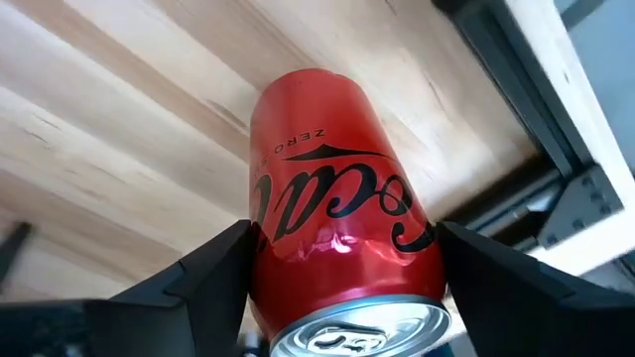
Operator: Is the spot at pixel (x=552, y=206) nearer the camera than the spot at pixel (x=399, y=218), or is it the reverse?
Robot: The spot at pixel (x=399, y=218) is in front.
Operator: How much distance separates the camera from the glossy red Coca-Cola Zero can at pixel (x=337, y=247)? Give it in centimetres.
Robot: Around 8.0 centimeters.
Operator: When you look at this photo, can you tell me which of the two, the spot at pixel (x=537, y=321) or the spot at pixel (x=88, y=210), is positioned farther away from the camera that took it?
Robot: The spot at pixel (x=88, y=210) sits farther back.
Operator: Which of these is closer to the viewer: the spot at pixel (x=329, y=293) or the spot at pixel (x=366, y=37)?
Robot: The spot at pixel (x=329, y=293) is the nearer one.
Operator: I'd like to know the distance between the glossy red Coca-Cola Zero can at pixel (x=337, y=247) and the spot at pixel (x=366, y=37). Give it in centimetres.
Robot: Estimated: 12.6 centimeters.
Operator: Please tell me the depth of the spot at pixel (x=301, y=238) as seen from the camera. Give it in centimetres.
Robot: Approximately 8.4 centimeters.
